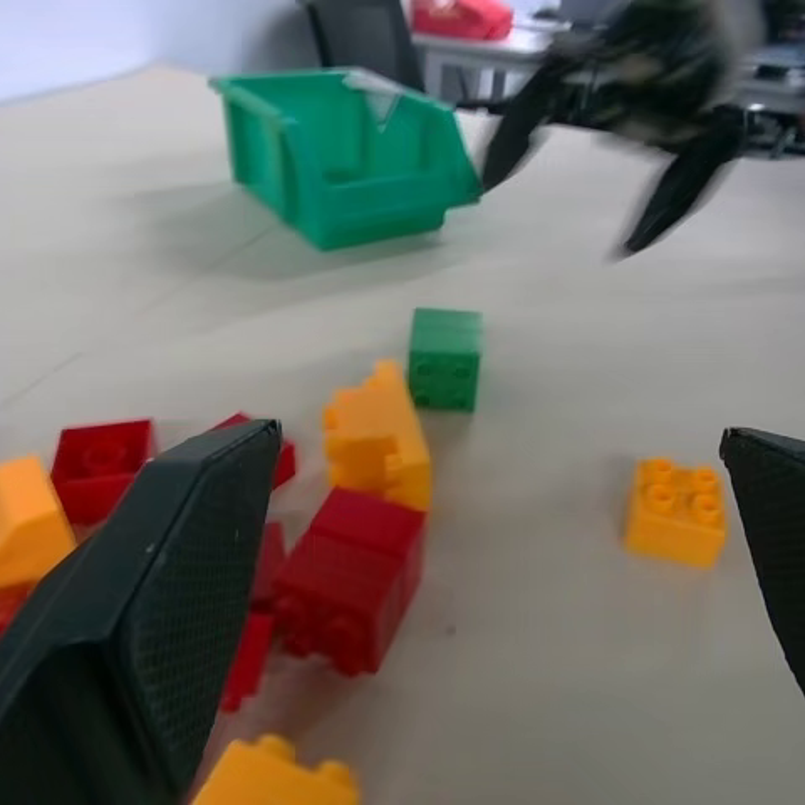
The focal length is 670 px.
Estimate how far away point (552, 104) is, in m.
0.28
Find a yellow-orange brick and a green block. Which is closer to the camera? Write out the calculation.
Yellow-orange brick: pixel (678, 524), depth ≈ 21.6 cm
Green block: pixel (446, 336), depth ≈ 28.7 cm
Depths: 21.6 < 28.7
Closer: yellow-orange brick
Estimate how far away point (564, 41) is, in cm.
26.5
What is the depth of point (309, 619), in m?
0.18
